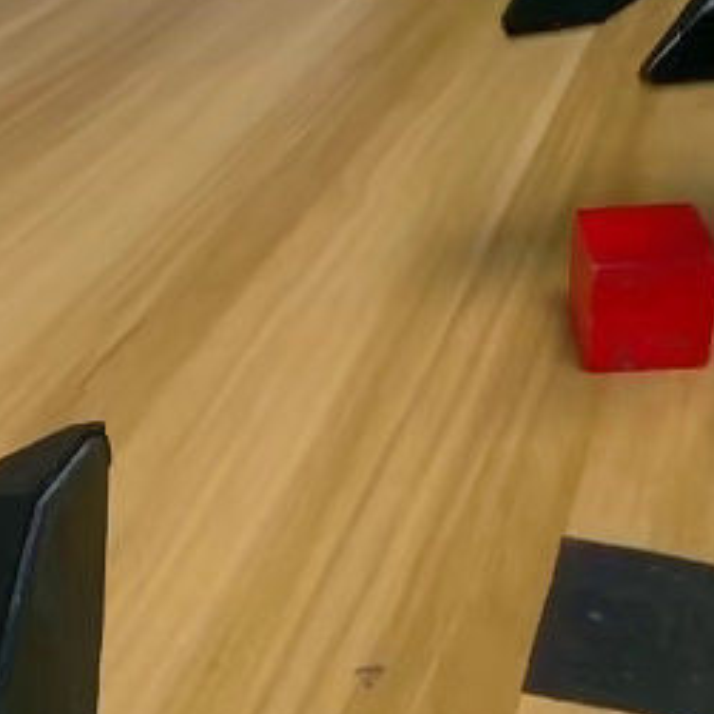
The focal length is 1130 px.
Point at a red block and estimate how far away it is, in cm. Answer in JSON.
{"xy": [644, 260], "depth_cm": 34.8}
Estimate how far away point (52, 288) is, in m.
0.43
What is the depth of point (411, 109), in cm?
55.6
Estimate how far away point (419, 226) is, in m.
0.45
